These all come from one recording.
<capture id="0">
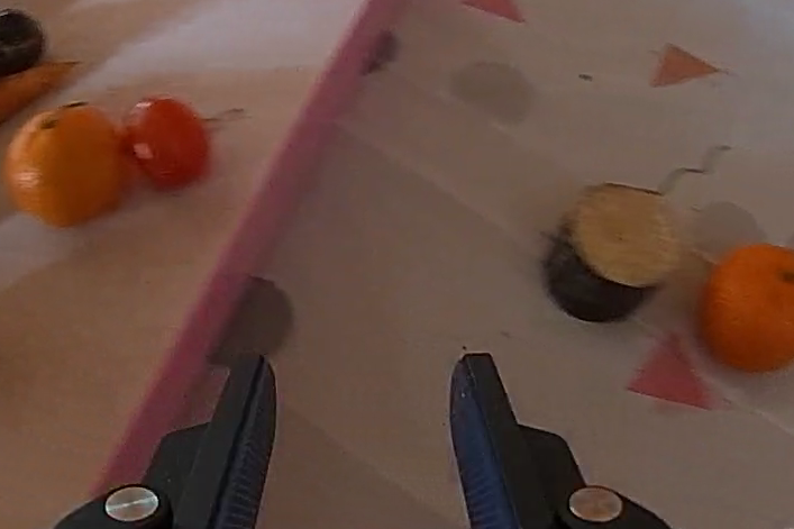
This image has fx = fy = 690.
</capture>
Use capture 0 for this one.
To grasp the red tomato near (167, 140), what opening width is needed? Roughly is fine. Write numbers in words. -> Three centimetres.
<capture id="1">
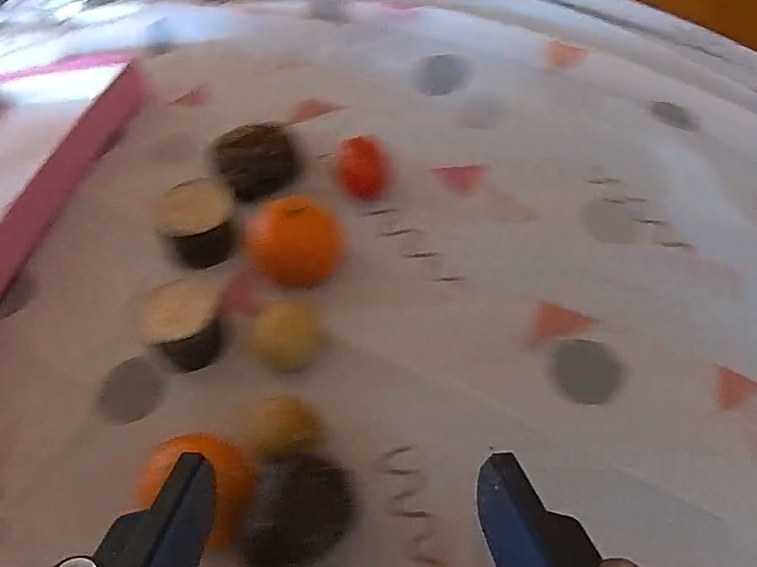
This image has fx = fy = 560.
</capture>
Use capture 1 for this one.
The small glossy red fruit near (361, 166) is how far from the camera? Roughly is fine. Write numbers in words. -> Twenty-six centimetres.
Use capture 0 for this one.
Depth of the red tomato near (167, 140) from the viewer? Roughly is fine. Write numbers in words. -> Twenty-one centimetres.
